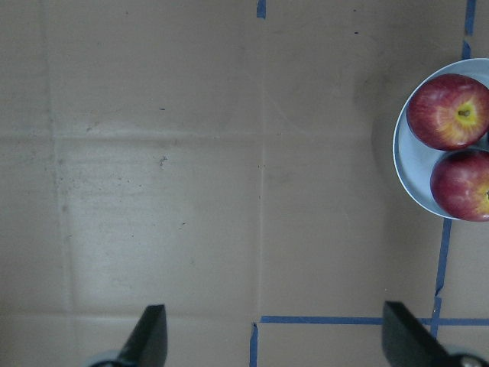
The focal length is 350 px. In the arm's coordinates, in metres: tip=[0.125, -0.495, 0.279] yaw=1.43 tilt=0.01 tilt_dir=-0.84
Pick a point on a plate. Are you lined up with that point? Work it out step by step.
Plate: at (415, 160)
Going straight down, the gripper lands at: (259, 207)
Offset right in the image: about 0.179 m
Offset up in the image: about 0.054 m
Image right, in the arm's axes = (cos(yaw), sin(yaw)) = (cos(1.43), sin(1.43)) = (0.140, 0.990)
Image up, in the arm's axes = (-sin(yaw), cos(yaw)) = (-0.990, 0.140)
Move = offset right * image right + offset up * image up = 0.179 * (0.140, 0.990) + 0.054 * (-0.990, 0.140) = (-0.028, 0.185) m
Target = tip + move = (0.125, -0.495) + (-0.028, 0.185) = (0.097, -0.310) m
Distance to move = sqrt((-0.028)^2 + 0.185^2) = 0.187 m
Lined up (within 0.02 m)? 0.187 >= 0.02, so no
